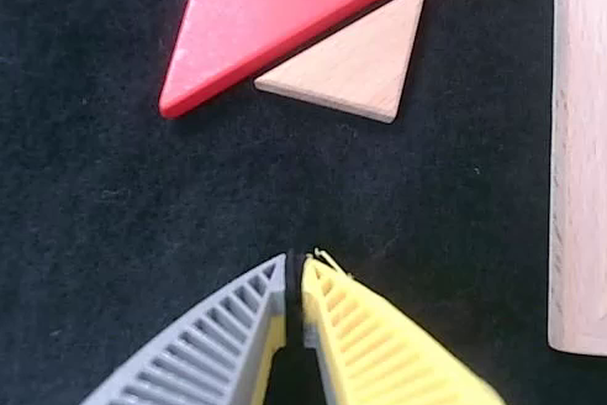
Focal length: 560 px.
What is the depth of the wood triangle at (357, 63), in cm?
12.9
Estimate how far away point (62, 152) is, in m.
0.131
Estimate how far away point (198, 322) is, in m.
0.104
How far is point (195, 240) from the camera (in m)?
0.131
